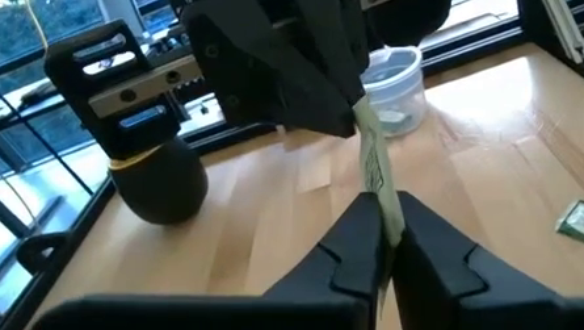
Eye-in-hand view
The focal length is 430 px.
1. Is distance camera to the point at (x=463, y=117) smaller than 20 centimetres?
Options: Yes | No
No
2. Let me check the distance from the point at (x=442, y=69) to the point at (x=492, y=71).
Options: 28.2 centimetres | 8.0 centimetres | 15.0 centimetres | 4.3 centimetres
8.0 centimetres
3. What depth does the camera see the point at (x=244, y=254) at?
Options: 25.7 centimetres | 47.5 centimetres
47.5 centimetres
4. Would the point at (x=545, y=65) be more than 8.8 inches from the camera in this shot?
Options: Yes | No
Yes
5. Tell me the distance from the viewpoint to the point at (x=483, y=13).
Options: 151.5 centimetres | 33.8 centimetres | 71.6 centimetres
71.6 centimetres
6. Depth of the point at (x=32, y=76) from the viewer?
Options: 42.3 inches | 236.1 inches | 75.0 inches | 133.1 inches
133.1 inches
